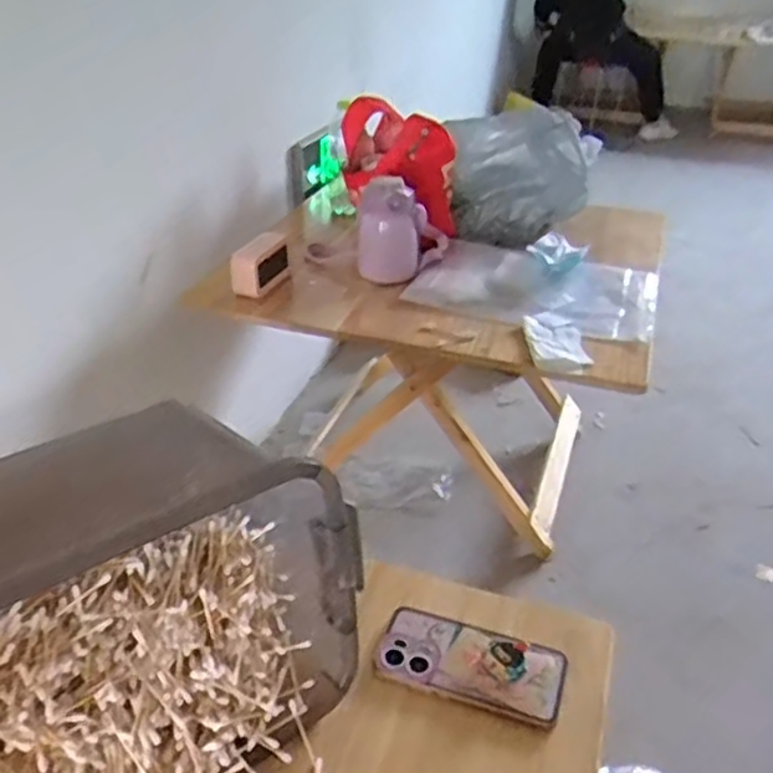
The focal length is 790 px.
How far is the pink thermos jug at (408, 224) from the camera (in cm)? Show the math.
Endpoints: (393, 176), (393, 285)
Physical size ≈ 19.6 cm
Size in the image = 285 − 176 = 109 px
Distance = focal length × physical size / size in the image = 790 × 19.6 / 109 = 142.1 cm
